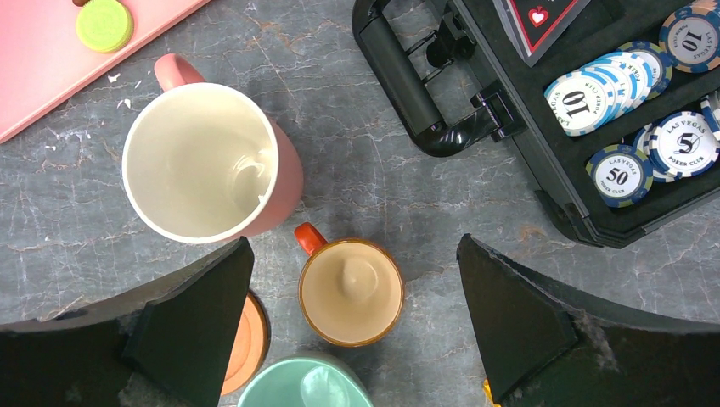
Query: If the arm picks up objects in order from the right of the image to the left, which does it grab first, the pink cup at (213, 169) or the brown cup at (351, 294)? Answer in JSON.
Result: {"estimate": "the brown cup"}
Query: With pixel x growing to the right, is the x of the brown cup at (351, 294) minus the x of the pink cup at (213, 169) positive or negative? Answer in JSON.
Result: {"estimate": "positive"}
